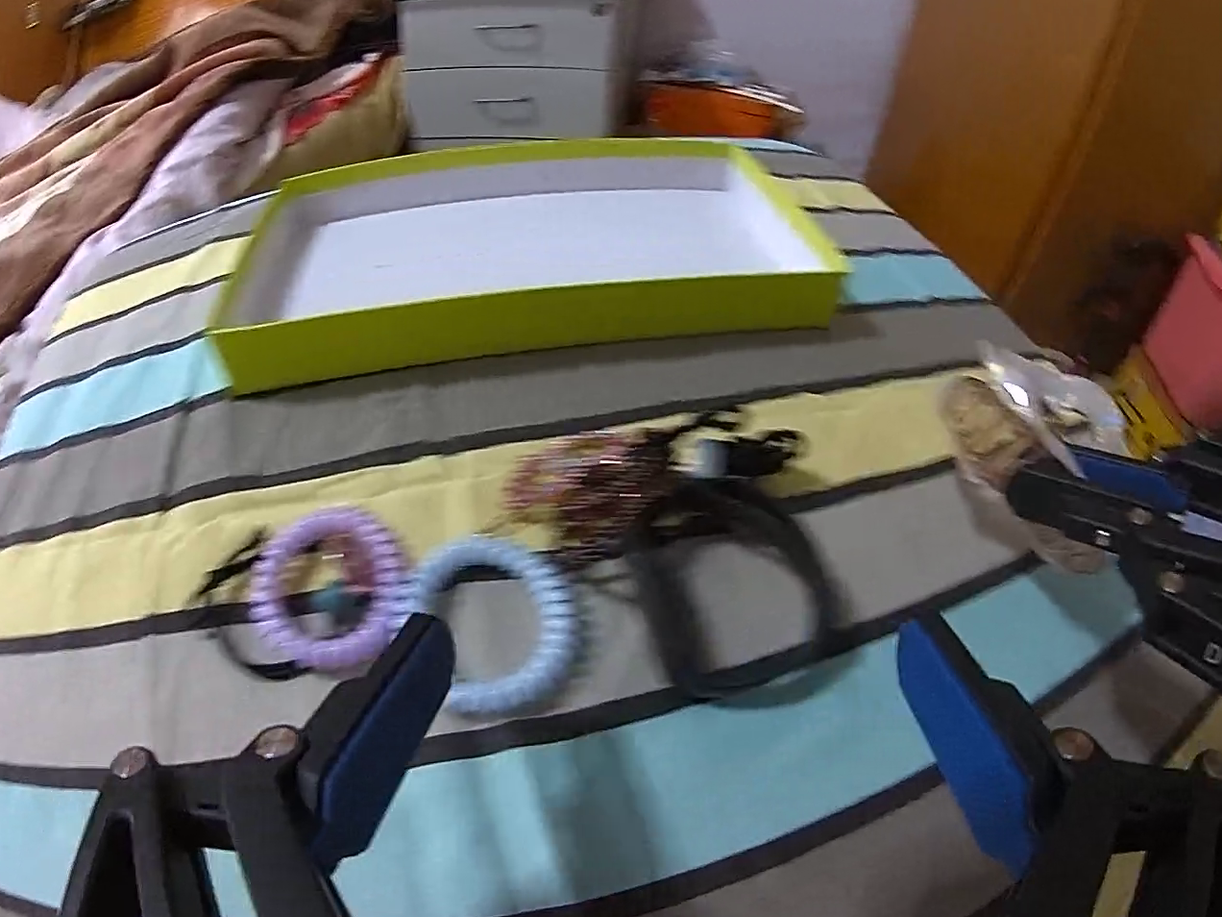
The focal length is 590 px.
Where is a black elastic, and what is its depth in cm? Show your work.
Pixel: (705, 506)
Edges: (690, 479), (770, 680)
Apparent size = √((770 - 690)² + (680 - 479)²) = 216 px
True size ≈ 6.4 cm
Distance from the camera = focal length × true size / apparent size = 590 × 6.4 / 216 = 17.5 cm
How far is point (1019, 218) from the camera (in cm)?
66.9
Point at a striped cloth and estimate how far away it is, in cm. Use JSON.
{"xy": [630, 861], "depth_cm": 12.3}
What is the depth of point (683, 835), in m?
0.13
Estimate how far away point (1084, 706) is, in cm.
16.1
